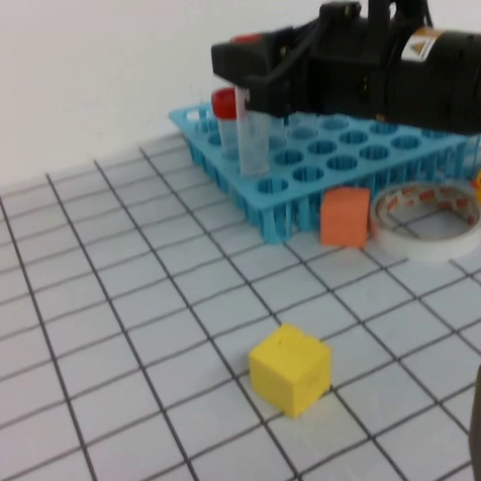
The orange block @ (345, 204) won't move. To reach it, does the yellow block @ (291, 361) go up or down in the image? up
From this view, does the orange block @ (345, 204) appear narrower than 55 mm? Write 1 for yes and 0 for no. 1
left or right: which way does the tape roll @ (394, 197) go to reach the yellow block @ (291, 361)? left
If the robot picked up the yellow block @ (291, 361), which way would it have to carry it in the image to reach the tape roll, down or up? up
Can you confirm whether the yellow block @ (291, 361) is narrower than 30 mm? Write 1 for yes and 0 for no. 0
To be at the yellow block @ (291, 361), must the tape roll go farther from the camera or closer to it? closer
